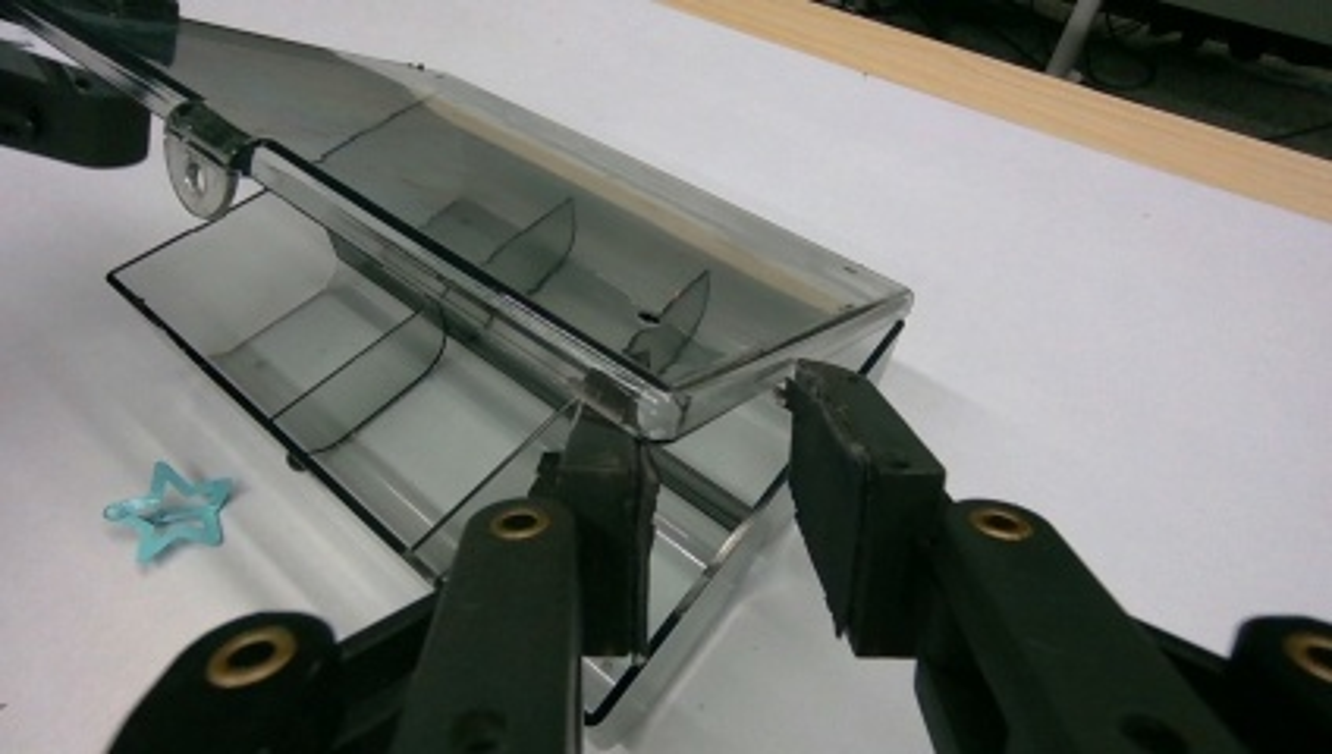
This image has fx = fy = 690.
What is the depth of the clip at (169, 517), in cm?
17.7
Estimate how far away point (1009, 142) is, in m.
0.30
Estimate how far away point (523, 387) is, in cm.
21.8
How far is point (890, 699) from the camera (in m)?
0.16
